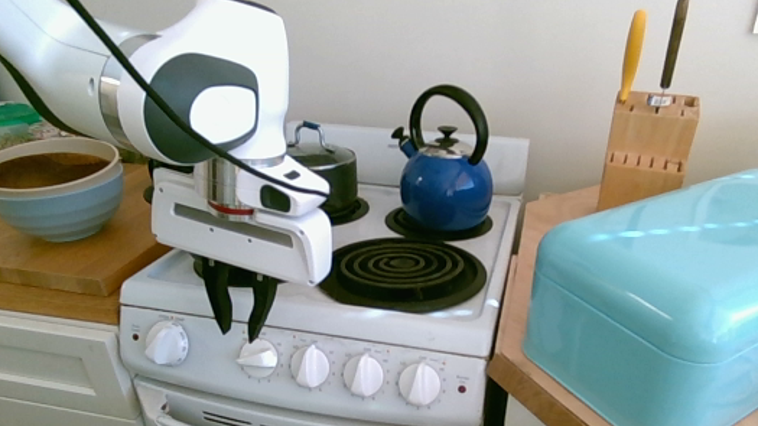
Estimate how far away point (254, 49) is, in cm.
47.8
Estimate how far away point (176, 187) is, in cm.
57.9
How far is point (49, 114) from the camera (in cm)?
46.7
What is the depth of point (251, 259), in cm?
58.7
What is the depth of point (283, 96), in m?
0.523
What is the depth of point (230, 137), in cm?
46.1
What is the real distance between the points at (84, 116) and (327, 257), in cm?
23.9
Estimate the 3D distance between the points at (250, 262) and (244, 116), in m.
0.169
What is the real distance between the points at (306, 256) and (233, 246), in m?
0.085
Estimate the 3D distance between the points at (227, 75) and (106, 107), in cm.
9.3
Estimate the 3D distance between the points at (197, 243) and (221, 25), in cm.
23.0
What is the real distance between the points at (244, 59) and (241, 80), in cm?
3.1
